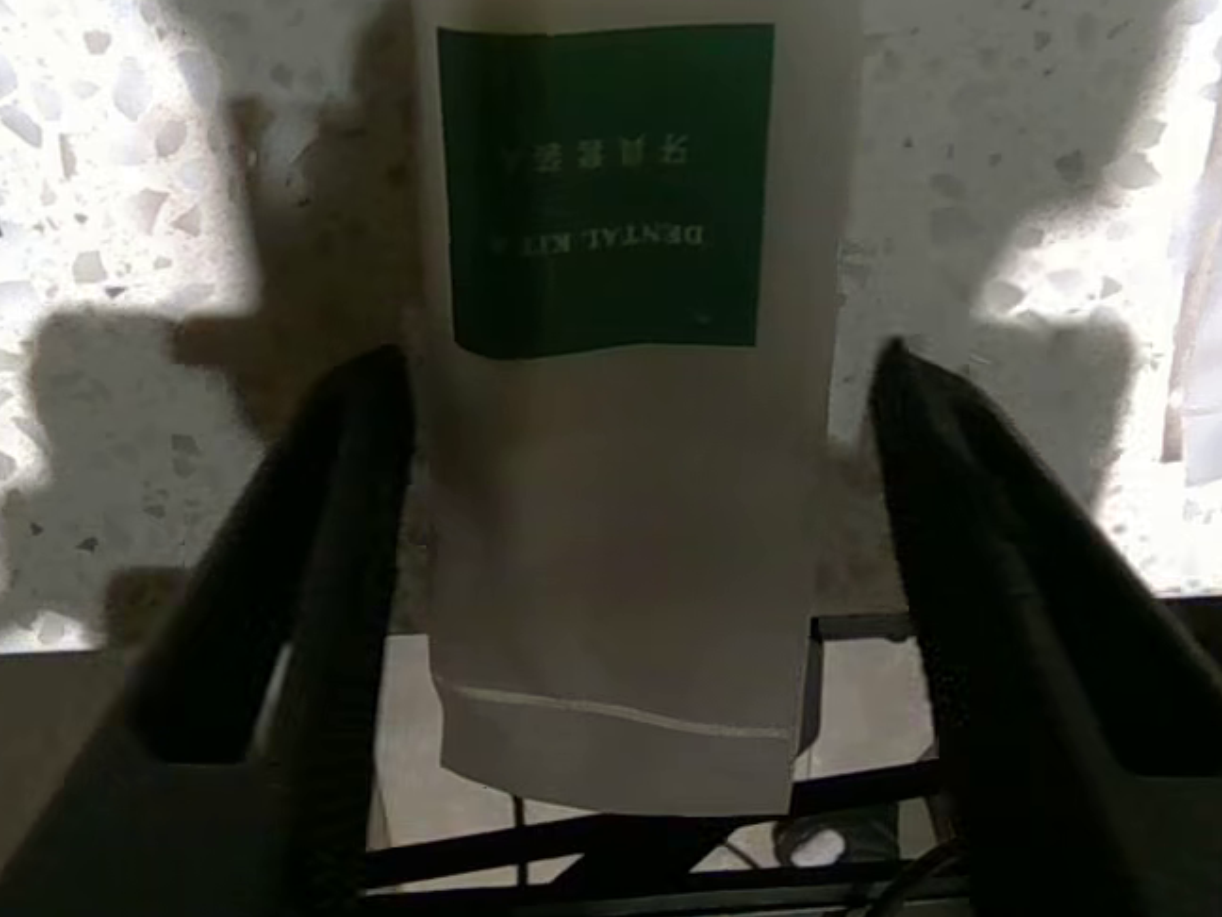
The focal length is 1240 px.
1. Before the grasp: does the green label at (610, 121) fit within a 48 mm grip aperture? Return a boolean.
true
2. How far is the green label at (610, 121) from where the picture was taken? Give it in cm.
Roughly 10.7 cm from the viewpoint.
